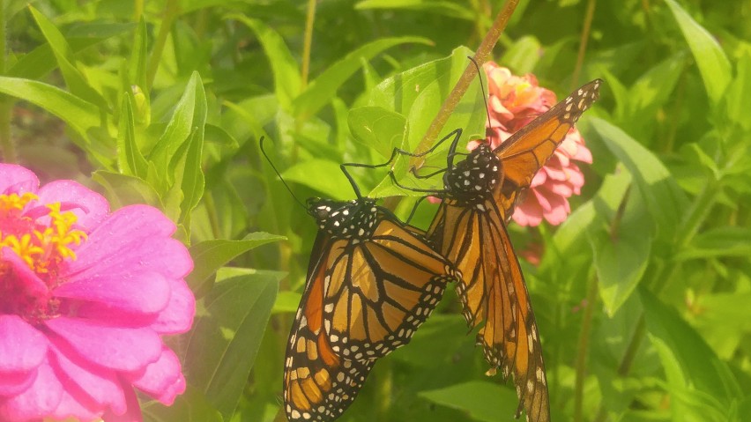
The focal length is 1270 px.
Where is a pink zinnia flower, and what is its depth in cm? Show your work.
Location: (558, 168)
Opposite edges: (491, 62), (563, 220)
Apparent size = sqrt((563 - 491)^2 + (220 - 62)^2) = 174 px
Physical size: about 4.4 cm
Depth = focal length * physical size / apparent size = 1270 * 4.4 / 174 = 32.1 cm
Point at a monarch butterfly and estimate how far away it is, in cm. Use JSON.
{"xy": [494, 253], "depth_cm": 27.5}
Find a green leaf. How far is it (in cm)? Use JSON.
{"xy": [229, 335], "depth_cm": 26.9}
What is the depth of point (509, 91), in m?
0.326
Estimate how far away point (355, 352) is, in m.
0.273
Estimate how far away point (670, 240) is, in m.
0.359
